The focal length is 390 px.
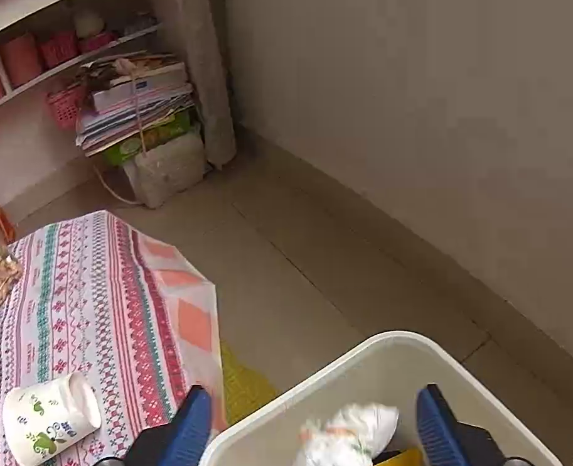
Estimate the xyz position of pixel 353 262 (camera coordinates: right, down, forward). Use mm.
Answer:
(133, 59, 765)

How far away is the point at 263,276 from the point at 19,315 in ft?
1.57

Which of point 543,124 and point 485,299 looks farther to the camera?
point 485,299

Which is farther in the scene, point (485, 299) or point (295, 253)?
point (295, 253)

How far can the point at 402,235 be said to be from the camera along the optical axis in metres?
0.70

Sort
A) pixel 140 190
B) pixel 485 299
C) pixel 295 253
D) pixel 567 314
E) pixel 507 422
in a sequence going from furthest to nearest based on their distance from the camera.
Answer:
pixel 140 190, pixel 295 253, pixel 485 299, pixel 567 314, pixel 507 422

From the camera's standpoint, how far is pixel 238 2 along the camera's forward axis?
2.818ft

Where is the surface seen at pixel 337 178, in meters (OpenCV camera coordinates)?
(0.109, -0.120, 0.836)

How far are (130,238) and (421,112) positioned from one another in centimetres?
48.6

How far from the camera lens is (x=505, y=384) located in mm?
507

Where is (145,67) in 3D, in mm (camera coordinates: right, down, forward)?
(-367, -441, 900)

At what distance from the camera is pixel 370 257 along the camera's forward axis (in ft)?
2.52

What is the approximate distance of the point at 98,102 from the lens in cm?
87.1

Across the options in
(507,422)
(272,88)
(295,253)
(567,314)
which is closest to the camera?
(507,422)

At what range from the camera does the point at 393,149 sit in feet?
2.09

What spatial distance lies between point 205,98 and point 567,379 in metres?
1.01

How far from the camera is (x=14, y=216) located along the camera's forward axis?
1.17 metres

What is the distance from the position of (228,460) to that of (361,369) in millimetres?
137

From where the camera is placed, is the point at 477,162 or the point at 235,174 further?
the point at 235,174

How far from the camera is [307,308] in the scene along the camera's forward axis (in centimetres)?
69.7

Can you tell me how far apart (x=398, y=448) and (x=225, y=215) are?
691mm

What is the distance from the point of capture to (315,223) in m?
0.88

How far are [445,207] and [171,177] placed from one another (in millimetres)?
724
